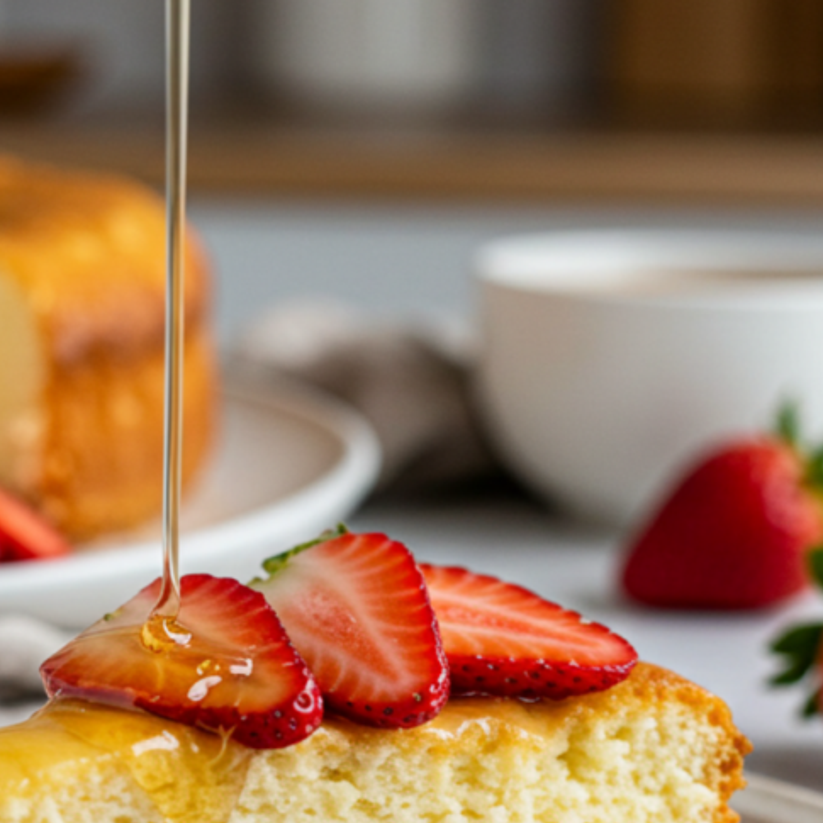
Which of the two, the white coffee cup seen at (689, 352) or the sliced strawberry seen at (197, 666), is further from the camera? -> It's the white coffee cup.
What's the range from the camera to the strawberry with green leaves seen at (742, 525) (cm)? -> I'd estimate 63.0 centimeters.
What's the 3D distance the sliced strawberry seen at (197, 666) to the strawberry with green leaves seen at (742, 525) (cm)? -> About 22.1 centimeters.
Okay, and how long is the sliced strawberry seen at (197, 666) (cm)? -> 3.5 centimeters or so.
